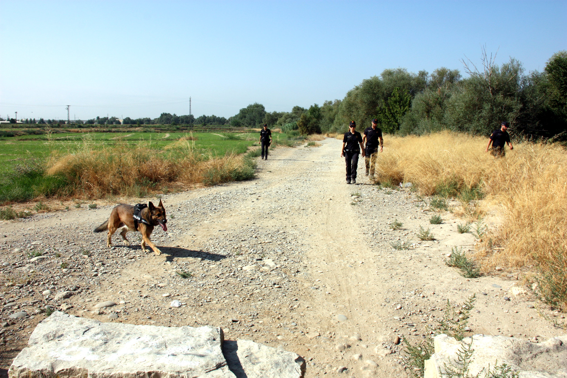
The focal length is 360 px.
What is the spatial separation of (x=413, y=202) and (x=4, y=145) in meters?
45.1

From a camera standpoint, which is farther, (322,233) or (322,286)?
(322,233)

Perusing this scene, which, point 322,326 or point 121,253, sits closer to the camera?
point 322,326

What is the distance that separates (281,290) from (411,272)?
1.88 metres

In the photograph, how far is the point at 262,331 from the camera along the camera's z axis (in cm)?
367

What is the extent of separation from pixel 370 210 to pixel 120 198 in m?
7.31

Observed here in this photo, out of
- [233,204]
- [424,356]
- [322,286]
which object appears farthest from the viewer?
[233,204]

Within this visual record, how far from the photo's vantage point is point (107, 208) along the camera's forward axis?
365 inches

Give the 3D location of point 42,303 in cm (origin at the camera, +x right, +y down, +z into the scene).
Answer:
(-284, 134, 418)

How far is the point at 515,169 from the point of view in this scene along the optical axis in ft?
27.7

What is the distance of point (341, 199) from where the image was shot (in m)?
9.76

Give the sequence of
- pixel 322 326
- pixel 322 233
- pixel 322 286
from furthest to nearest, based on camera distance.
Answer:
pixel 322 233 > pixel 322 286 > pixel 322 326

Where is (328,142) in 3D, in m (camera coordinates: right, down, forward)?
(5.61, -5.88, 44.78)

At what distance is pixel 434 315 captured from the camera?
3.89 m

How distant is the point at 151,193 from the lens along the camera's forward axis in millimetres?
11297

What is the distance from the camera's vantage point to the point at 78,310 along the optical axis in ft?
13.3

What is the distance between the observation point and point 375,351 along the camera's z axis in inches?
132

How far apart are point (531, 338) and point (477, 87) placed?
71.4 feet

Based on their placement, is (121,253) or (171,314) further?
(121,253)

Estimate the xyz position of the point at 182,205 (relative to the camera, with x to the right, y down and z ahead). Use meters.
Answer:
(-2.67, 0.44, 9.40)

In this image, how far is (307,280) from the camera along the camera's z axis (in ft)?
15.9

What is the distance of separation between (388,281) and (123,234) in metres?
4.40

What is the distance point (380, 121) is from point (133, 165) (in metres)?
31.4
